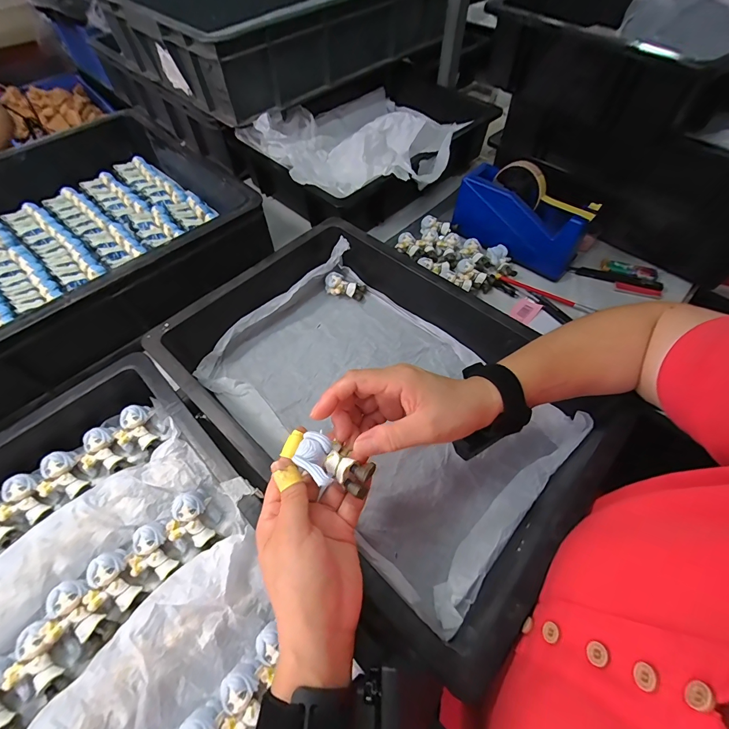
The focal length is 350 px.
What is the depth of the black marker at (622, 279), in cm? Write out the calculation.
Edge pixels: (570, 269), (663, 286)
Physical size across the line of sight ≈ 14.4 cm
Apparent size = √((663 - 570)² + (286 - 269)²) = 95 px
Depth = focal length · physical size / apparent size = 350 · 14.4 / 95 = 53.1 cm
